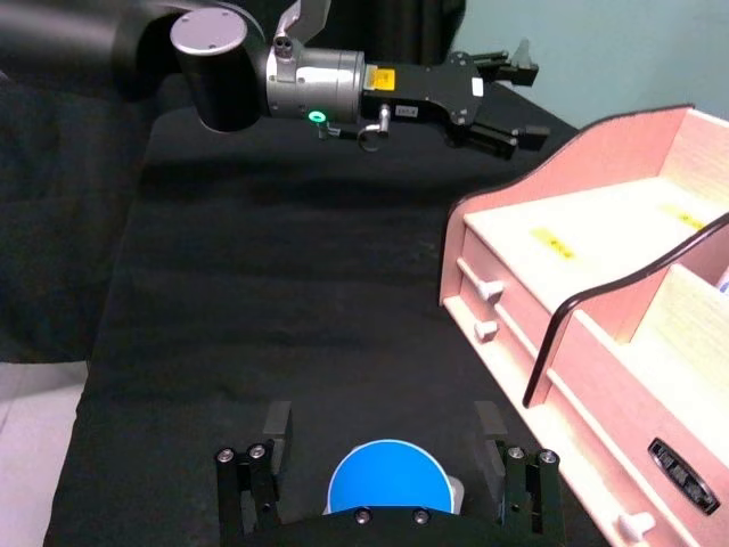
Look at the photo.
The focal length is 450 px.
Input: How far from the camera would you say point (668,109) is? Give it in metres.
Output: 0.313 m.
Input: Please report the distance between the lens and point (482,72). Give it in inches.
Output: 15.0 in.
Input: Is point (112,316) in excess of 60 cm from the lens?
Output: No.
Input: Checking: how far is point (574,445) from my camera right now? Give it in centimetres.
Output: 25.5 cm.
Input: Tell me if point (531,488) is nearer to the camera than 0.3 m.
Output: Yes.
